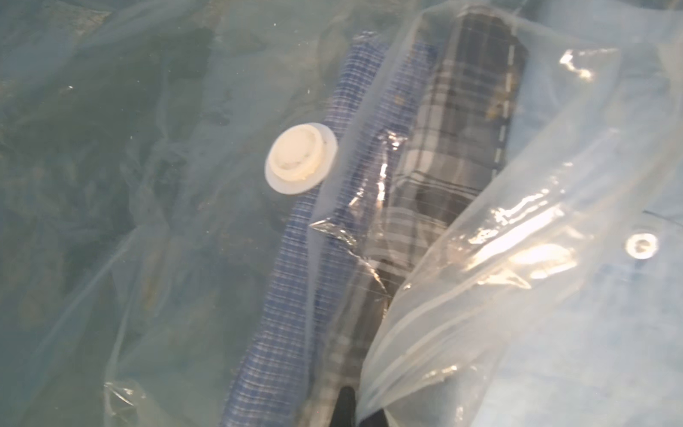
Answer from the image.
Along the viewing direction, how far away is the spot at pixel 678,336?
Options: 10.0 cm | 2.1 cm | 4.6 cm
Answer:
10.0 cm
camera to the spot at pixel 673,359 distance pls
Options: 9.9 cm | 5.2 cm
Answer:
9.9 cm
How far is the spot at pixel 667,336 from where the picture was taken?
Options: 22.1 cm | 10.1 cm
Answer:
10.1 cm
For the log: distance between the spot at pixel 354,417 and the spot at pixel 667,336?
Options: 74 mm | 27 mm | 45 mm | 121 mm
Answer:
121 mm
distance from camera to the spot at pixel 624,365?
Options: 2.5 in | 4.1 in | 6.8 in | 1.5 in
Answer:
4.1 in
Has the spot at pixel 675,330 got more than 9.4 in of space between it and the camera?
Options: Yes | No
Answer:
No
